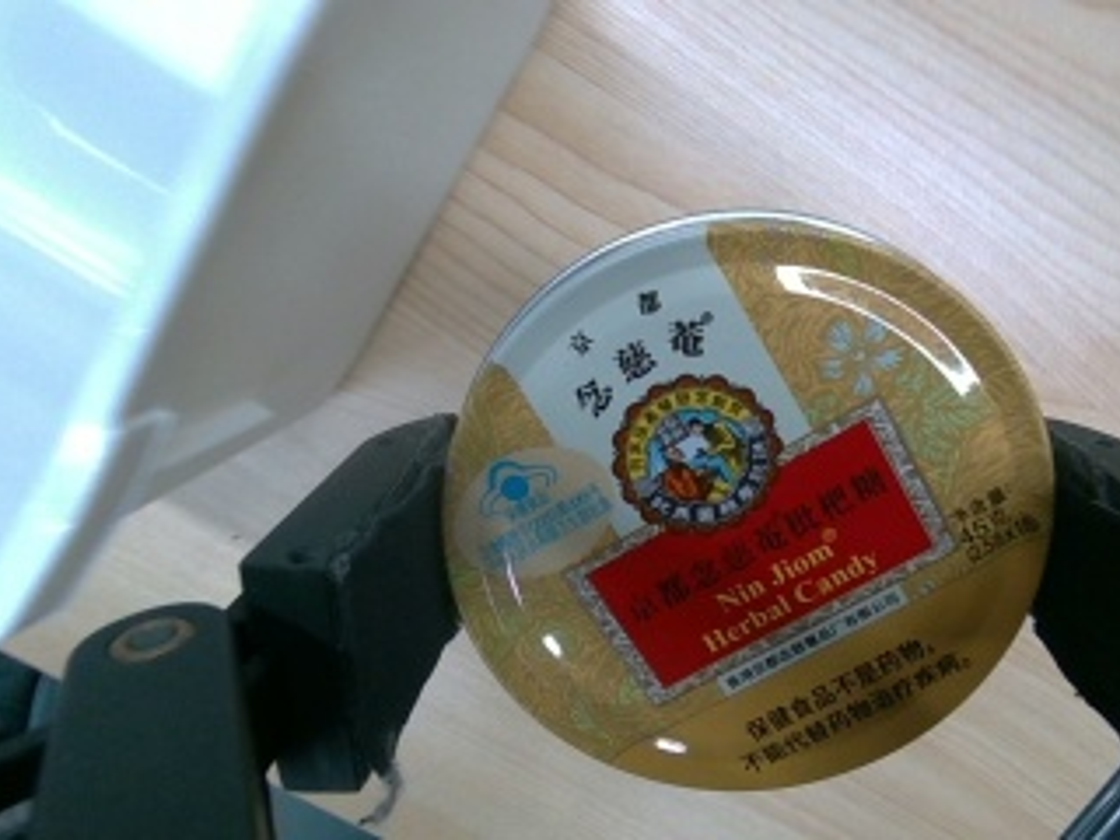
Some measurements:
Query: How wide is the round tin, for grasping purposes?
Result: 7 cm
